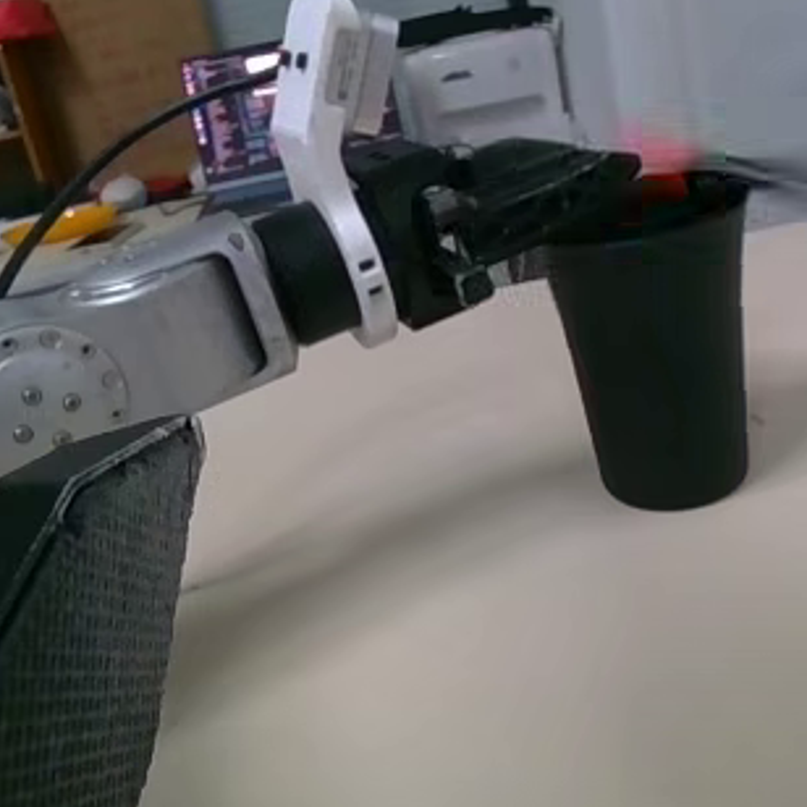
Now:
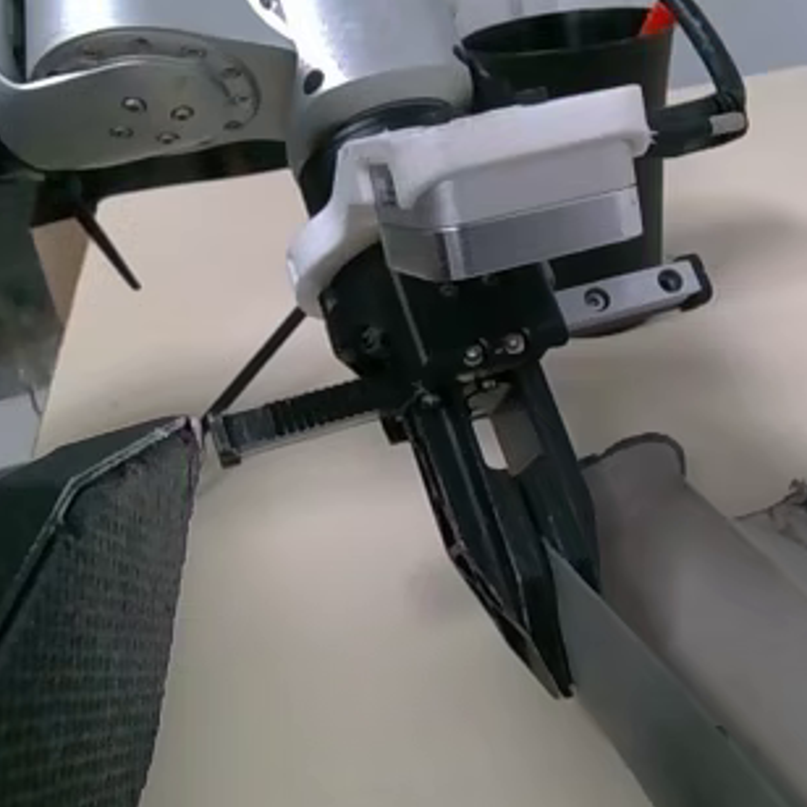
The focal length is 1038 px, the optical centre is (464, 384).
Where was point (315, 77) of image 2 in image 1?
moved
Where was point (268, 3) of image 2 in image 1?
moved
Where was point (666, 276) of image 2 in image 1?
moved
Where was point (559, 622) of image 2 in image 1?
moved
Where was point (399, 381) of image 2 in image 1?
moved
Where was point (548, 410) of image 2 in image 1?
moved
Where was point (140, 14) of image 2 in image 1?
moved
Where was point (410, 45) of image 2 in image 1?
moved
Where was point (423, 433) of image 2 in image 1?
moved
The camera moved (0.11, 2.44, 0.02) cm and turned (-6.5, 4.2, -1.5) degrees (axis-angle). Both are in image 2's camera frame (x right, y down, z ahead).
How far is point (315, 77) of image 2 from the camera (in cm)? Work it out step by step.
Same point in image 1: it moved, so can't triangulate
Depth ≈ 25.6 cm
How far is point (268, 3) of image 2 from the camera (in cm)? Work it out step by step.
Same point in image 1: it moved, so can't triangulate
Depth ≈ 25.8 cm
